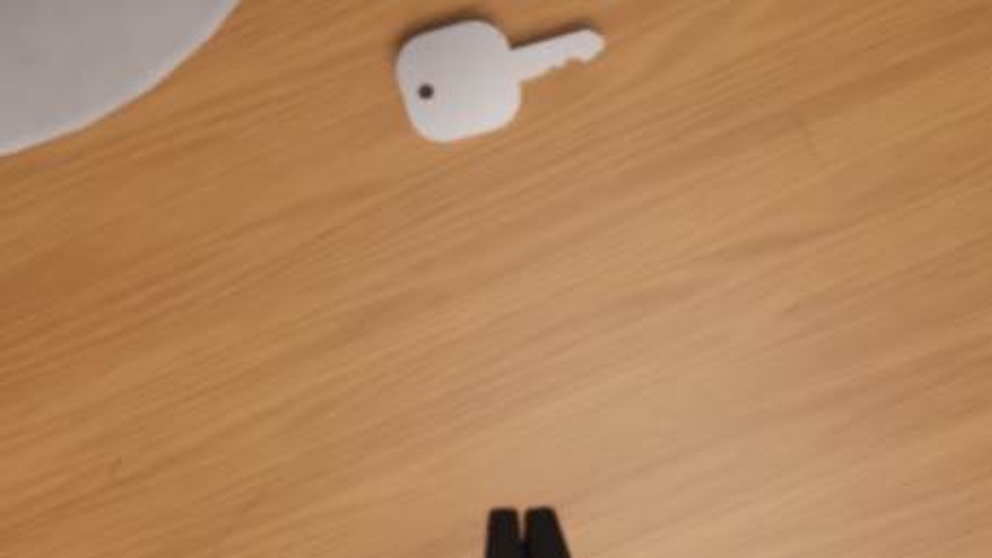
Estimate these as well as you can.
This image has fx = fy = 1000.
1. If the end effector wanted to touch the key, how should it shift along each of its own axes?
0.4 cm to the left / 5.1 cm up / 9.6 cm forward
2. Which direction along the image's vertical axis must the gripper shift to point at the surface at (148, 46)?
up
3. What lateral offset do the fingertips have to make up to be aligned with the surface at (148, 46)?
7.3 cm to the left
